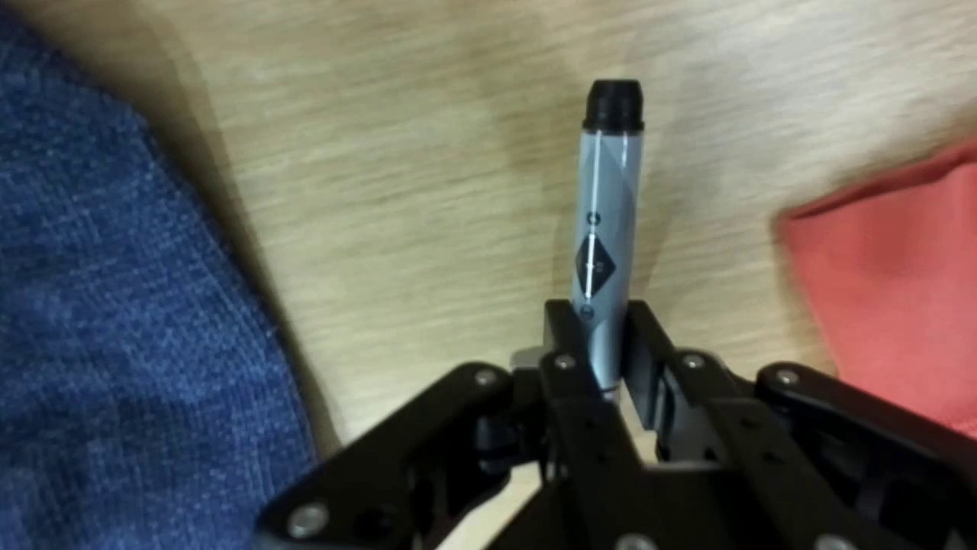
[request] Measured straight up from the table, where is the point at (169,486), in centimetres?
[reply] 1.8 cm.
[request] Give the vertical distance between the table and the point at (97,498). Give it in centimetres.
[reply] 2.3 cm.
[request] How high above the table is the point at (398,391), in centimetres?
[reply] 0.0 cm.
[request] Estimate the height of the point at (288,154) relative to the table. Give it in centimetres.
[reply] 0.0 cm.
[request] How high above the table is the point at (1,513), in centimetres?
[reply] 3.1 cm.
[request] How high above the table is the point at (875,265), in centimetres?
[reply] 1.9 cm.
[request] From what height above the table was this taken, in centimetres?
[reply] 16.8 cm.
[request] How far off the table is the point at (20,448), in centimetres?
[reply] 2.0 cm.
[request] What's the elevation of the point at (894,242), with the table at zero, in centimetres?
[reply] 2.0 cm.
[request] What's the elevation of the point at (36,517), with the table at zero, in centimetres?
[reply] 2.9 cm.
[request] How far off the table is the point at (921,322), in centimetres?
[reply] 2.5 cm.
